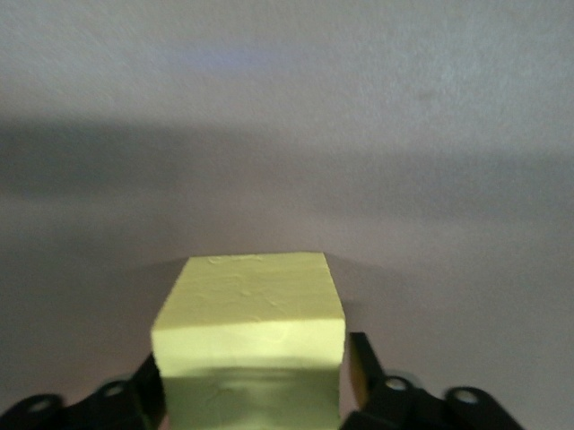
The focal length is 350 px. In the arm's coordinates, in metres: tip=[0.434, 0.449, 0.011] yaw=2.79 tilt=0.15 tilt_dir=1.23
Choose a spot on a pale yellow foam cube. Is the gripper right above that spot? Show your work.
Pale yellow foam cube: pixel (251, 358)
Going straight down, the gripper lands at: (266, 342)
Offset right in the picture ≈ -0.001 m
Offset up in the picture ≈ 0.026 m (measured parallel to the ground, though from here the point appears below the landing spot)
Picture right, in the arm's axes = (cos(yaw), sin(yaw)) = (cos(2.79), sin(2.79)) = (-0.939, 0.344)
Picture up, in the arm's axes = (-sin(yaw), cos(yaw)) = (-0.344, -0.939)
Move = offset right × picture right + offset up × picture up = -0.001 × (-0.939, 0.344) + 0.026 × (-0.344, -0.939) = (-0.008, -0.025) m
New position = tip + move = (0.434, 0.449) + (-0.008, -0.025) = (0.426, 0.424) m
Distance to move = √((-0.008)² + (-0.025)²) = 0.026 m
Lined up (within 0.02 m)? 0.026 ≥ 0.02, so no
